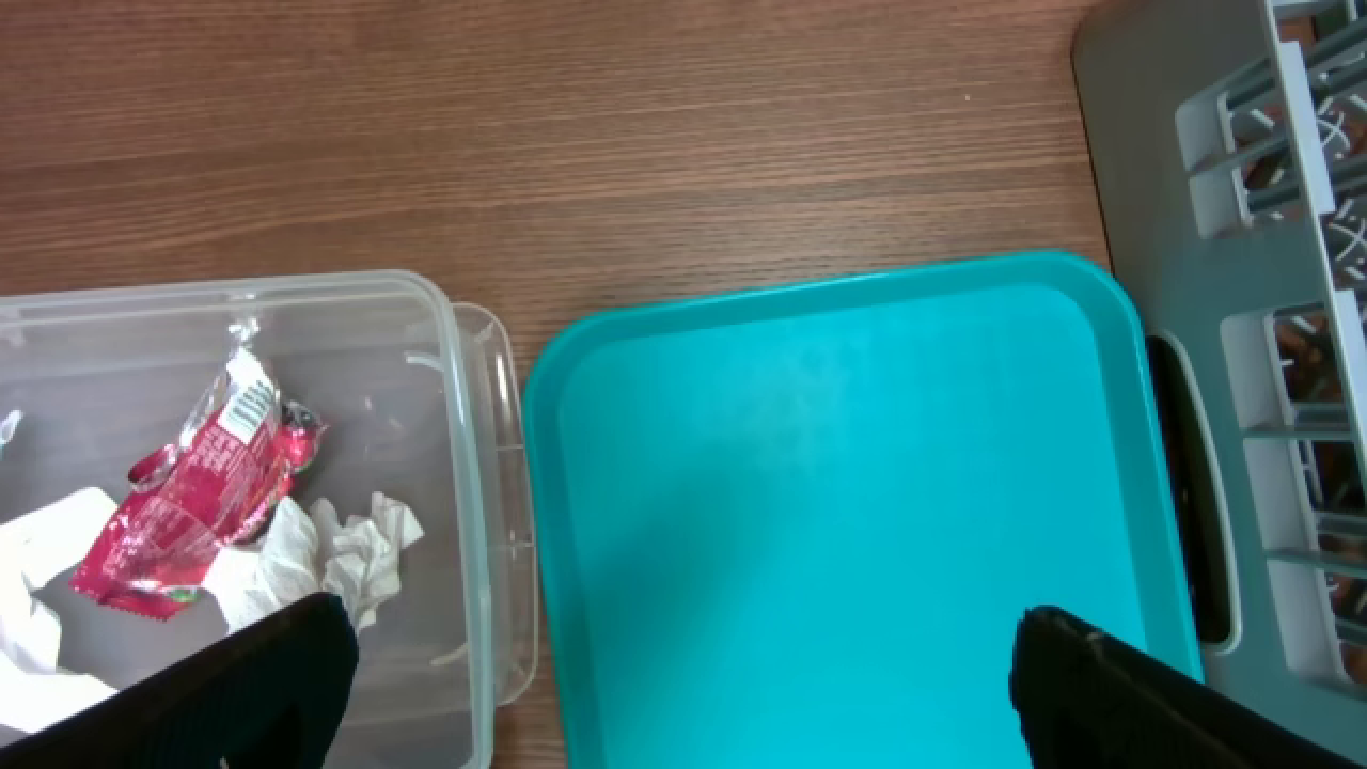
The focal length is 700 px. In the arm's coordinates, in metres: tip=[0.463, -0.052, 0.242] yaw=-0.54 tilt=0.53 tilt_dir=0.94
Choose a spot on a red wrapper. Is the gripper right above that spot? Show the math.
Red wrapper: pixel (203, 471)
Where the gripper would land: (657, 491)
Offset right in the picture ≈ -0.198 m
Offset up in the picture ≈ 0.011 m
Picture right, in the arm's axes = (cos(yaw), sin(yaw)) = (cos(-0.54), sin(-0.54)) = (0.858, -0.514)
Picture up, in the arm's axes = (-sin(yaw), cos(yaw)) = (0.514, 0.858)
Move = offset right · picture right + offset up · picture up = -0.198 · (0.858, -0.514) + 0.011 · (0.514, 0.858) = (-0.164, 0.111) m
Goal = tip + move = (0.463, -0.052) + (-0.164, 0.111) = (0.299, 0.059) m
Length of the move = √((-0.164)² + 0.111²) = 0.198 m
Lined up (within 0.02 m)? 0.198 ≥ 0.02, so no
